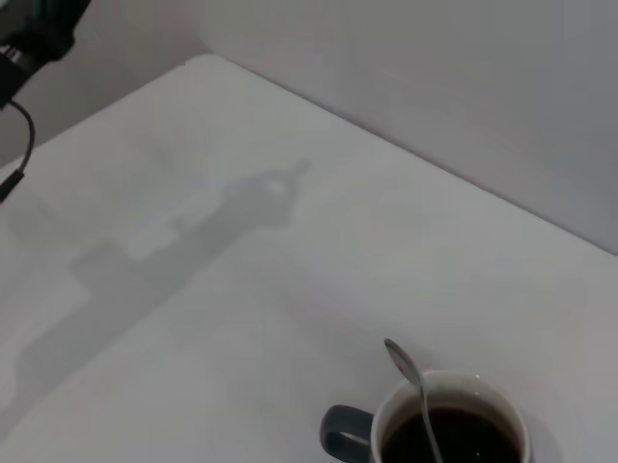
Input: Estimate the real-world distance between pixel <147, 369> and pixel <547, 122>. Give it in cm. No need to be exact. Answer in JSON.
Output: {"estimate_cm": 34}
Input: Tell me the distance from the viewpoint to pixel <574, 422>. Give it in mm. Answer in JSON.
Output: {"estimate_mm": 370}
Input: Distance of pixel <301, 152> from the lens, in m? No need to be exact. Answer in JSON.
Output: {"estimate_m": 0.59}
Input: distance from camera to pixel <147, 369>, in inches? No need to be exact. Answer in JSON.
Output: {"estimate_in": 18}
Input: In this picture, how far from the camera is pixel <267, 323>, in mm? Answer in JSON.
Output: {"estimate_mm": 460}
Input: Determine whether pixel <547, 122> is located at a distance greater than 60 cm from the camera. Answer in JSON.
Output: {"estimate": false}
